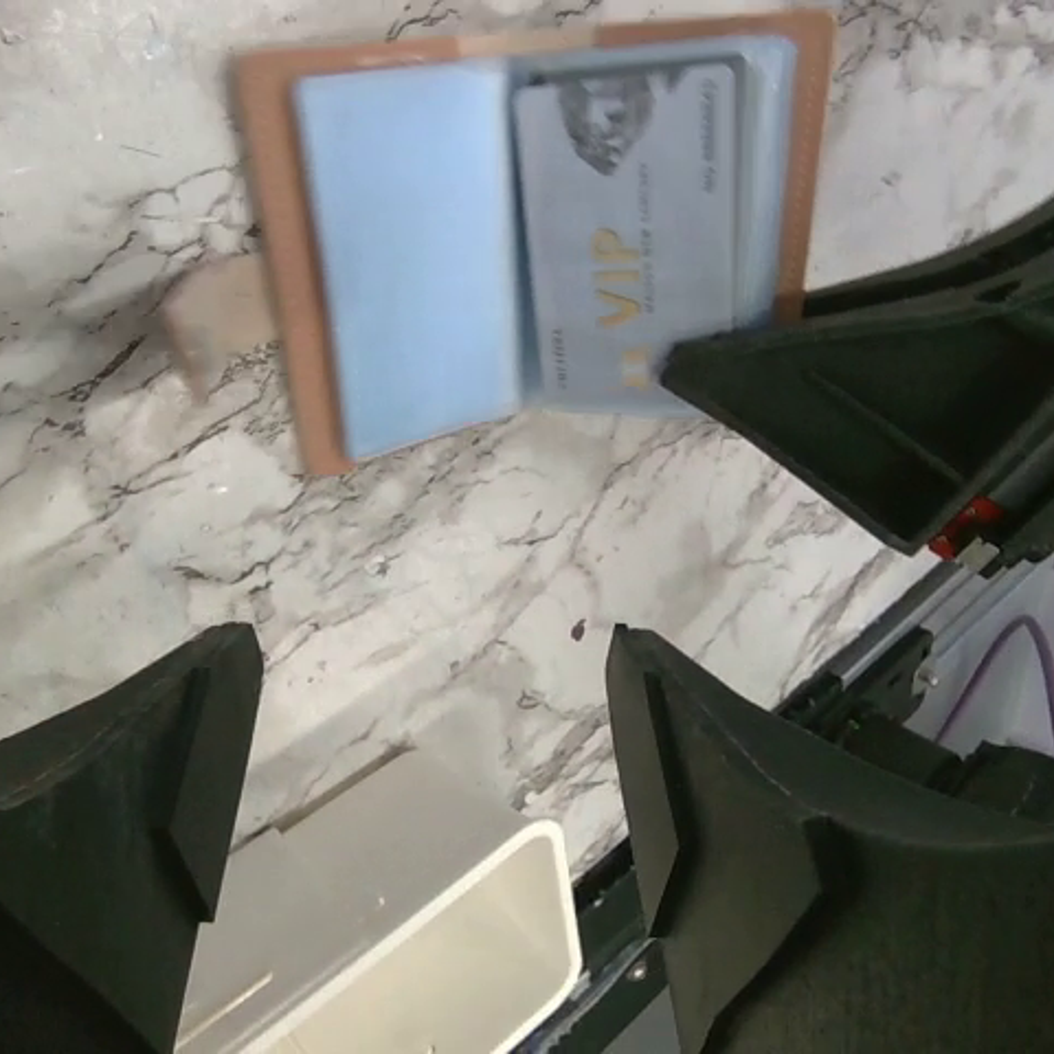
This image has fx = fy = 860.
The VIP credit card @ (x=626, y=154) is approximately 2 inches in width.
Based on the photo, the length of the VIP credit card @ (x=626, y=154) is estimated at 3 inches.
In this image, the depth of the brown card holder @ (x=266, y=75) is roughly 8 inches.
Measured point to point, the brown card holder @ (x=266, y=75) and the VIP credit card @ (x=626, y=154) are 3 inches apart.
